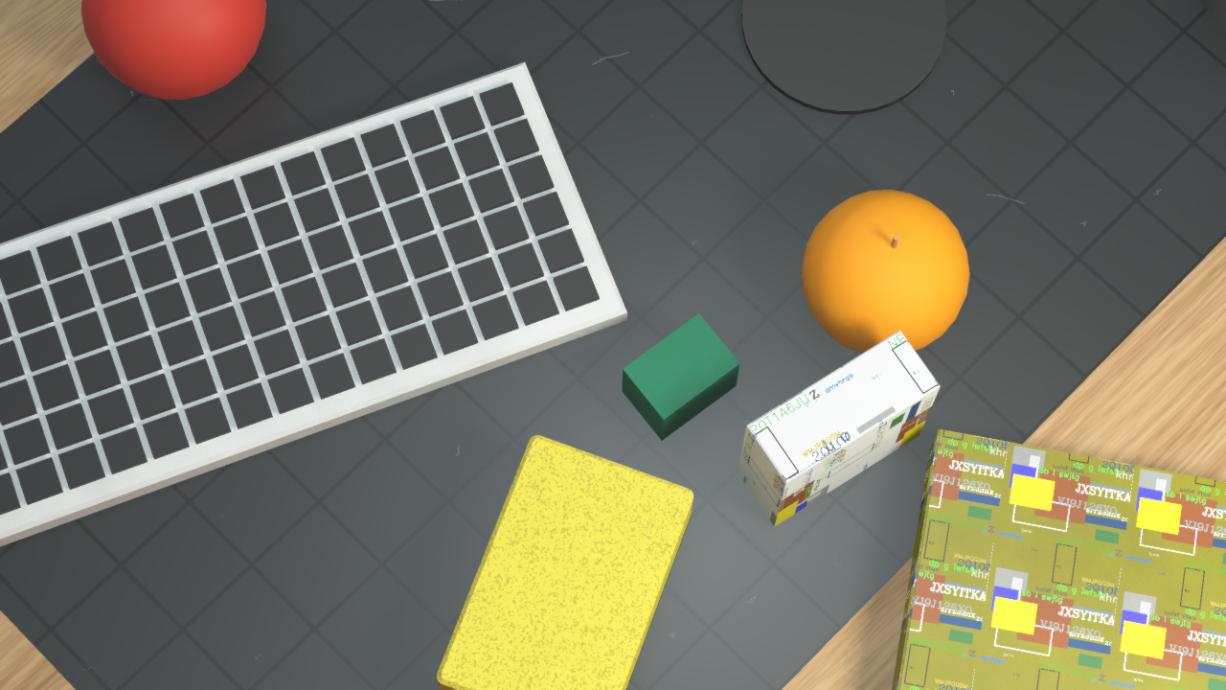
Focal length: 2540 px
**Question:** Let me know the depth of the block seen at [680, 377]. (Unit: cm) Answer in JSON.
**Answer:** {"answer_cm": 109.4}

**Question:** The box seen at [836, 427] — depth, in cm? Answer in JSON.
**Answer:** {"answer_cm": 104.5}

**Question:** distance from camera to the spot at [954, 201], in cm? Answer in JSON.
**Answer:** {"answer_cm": 115.5}

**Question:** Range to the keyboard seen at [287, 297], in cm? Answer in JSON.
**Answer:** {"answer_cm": 112.0}

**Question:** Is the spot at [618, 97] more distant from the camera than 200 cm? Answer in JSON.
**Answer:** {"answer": false}

